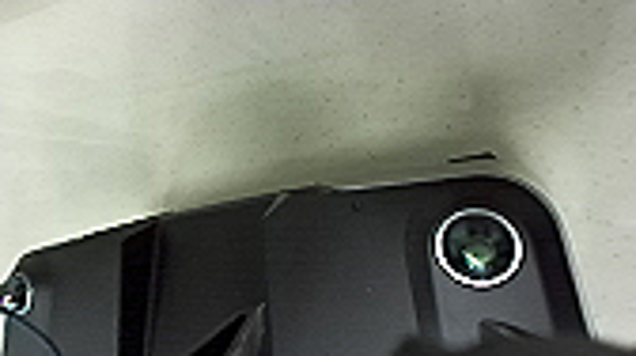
Query: What distance is pixel 316,255 from the camera at? Answer in a sentence.
Result: From the lens, pixel 316,255 is about 0.284 metres away.
Query: What distance is pixel 596,111 from the camera at? Answer in a sentence.
Result: From the lens, pixel 596,111 is about 0.445 metres away.
Query: What distance is pixel 100,168 from the camera at? Answer in a sentence.
Result: From the lens, pixel 100,168 is about 0.805 metres away.
Query: What distance is pixel 111,244 from the camera at? Answer in a sentence.
Result: From the lens, pixel 111,244 is about 0.396 metres away.
Query: What distance is pixel 615,221 from the camera at? Answer in a sentence.
Result: From the lens, pixel 615,221 is about 0.426 metres away.
Query: What distance is pixel 282,316 from the camera at? Answer in a sentence.
Result: From the lens, pixel 282,316 is about 0.287 metres away.
Query: What depth does the camera see pixel 573,236 at? Answer in a sentence.
Result: From the lens, pixel 573,236 is about 0.442 metres away.
Query: Pixel 596,111 is how far from pixel 111,244? Answer in a sentence.
Result: Between pixel 111,244 and pixel 596,111, the distance is 0.626 metres.
